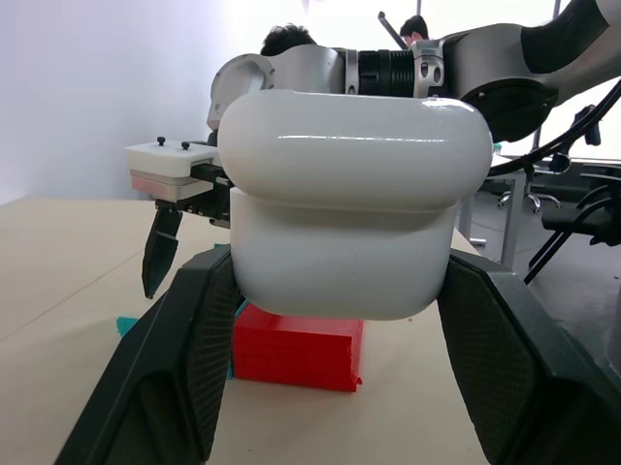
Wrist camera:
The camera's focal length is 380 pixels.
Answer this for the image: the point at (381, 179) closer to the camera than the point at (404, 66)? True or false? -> True.
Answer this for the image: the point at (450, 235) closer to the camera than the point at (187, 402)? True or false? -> False.
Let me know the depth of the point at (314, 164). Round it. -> Approx. 7cm.
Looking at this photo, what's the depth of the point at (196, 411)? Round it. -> Approx. 6cm.
